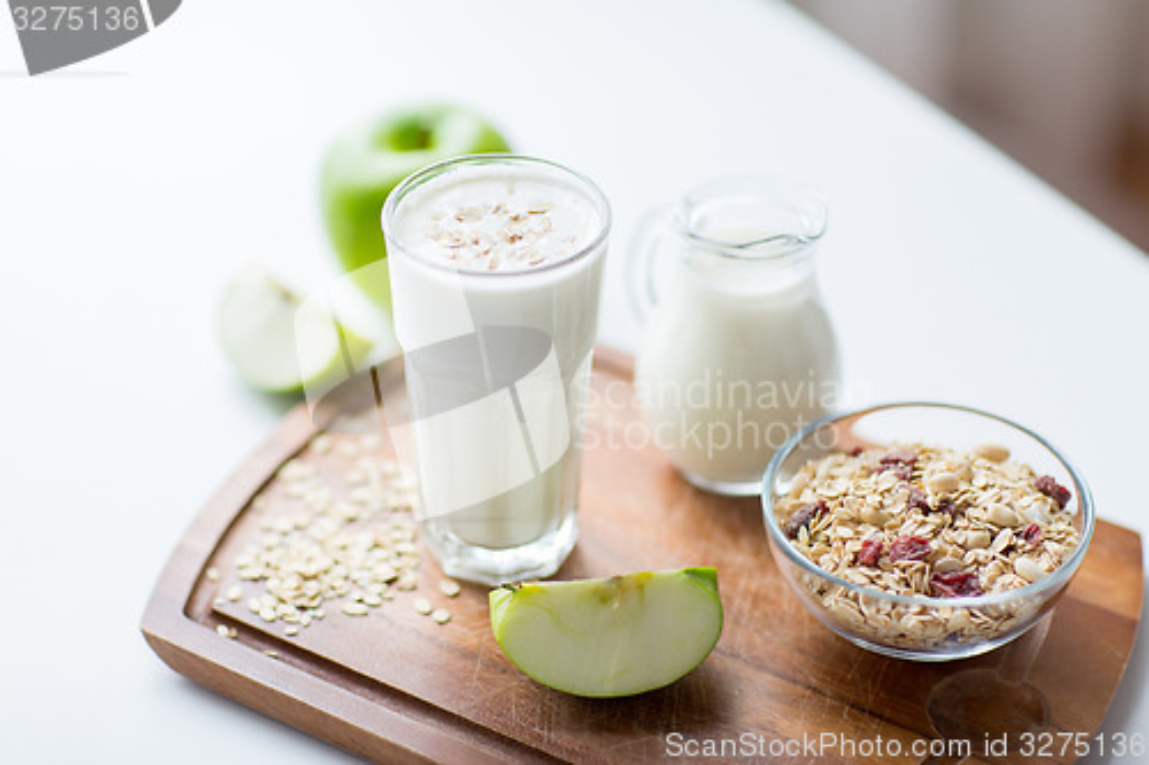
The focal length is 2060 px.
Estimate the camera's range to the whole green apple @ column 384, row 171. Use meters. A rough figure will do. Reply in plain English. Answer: The whole green apple @ column 384, row 171 appears at a camera distance of 0.89m.
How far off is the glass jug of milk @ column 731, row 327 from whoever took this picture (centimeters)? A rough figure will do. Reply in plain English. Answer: The glass jug of milk @ column 731, row 327 has a depth from the camera of 78cm.
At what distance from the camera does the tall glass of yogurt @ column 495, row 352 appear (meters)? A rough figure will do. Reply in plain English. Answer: From where the picture was taken, the tall glass of yogurt @ column 495, row 352 is about 0.71m away.
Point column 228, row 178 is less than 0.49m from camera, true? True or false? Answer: False
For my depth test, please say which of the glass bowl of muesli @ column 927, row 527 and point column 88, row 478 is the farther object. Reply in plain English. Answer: Seen from the camera, of the glass bowl of muesli @ column 927, row 527 and point column 88, row 478 the further one is point column 88, row 478.
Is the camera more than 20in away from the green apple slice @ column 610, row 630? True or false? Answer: True
